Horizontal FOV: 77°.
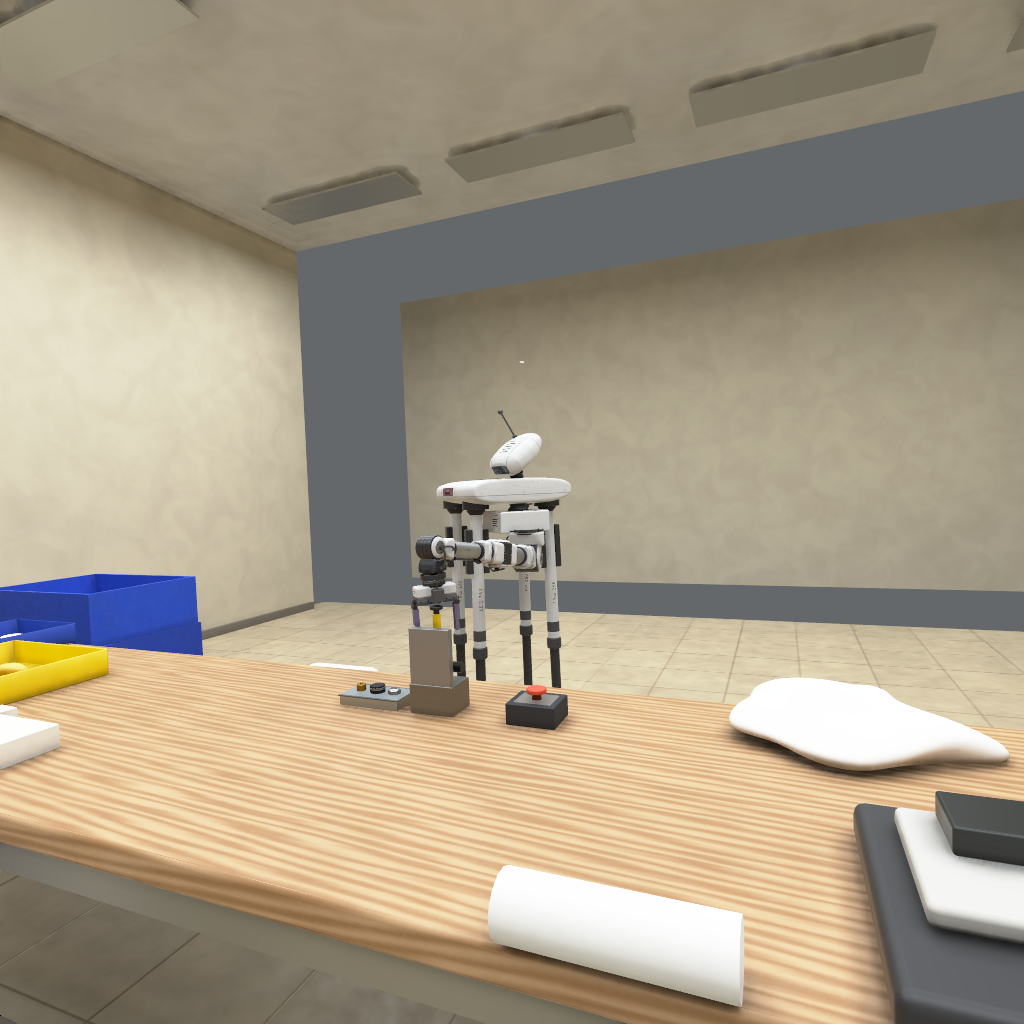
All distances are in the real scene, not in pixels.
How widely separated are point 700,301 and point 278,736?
7.872m

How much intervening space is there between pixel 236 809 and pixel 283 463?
21.384 ft

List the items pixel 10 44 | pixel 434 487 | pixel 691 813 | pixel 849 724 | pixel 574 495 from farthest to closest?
pixel 434 487, pixel 574 495, pixel 10 44, pixel 849 724, pixel 691 813

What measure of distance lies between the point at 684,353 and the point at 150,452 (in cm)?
616.8

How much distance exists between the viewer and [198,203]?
20.446 feet

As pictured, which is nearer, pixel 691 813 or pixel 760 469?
pixel 691 813

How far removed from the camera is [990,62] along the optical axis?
4.525m

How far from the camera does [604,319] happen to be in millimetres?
8622

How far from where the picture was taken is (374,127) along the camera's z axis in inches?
198.58

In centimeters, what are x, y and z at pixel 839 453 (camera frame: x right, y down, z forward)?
(387.7, -69.3, 762.6)

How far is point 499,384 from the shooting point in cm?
925.5

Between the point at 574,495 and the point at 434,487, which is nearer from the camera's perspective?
the point at 574,495

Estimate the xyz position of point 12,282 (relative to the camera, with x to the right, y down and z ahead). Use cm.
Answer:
(-368.6, -169.3, 475.3)

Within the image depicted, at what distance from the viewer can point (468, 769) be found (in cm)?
136.4

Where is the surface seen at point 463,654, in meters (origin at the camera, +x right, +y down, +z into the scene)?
(-0.205, 0.602, 2.720)

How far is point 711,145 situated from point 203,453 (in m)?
5.430

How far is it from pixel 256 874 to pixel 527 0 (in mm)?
4549

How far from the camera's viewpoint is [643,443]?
27.911 ft

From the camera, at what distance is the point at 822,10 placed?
395.6 centimetres

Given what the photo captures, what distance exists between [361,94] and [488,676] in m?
4.270

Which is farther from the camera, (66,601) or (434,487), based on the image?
(434,487)

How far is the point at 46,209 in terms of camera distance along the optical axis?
16.355ft

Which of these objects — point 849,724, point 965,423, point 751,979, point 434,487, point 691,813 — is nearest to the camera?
point 751,979
